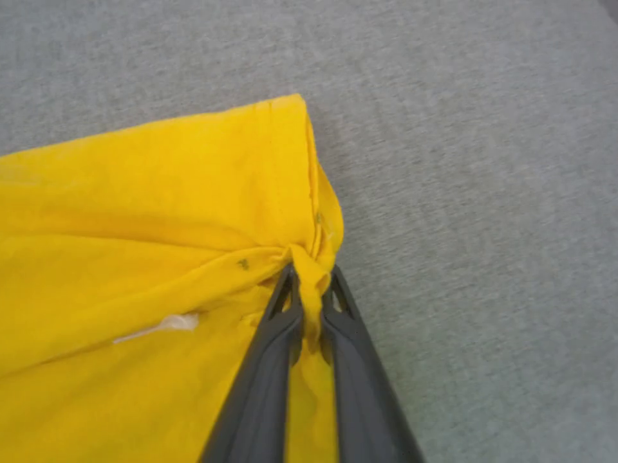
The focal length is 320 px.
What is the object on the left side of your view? It is a piece of yellow fabric, bunched up where the gripper pinches it.
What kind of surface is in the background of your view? A plain grey, fabric-like surface
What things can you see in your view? I can see a yellow cloth, my dark gripper fingers and a grey surface.
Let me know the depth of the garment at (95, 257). Roughly 106 mm.
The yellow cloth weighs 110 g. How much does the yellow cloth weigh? 110 g
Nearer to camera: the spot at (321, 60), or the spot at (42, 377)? The spot at (42, 377).
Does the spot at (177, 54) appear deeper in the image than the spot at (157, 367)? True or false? True.
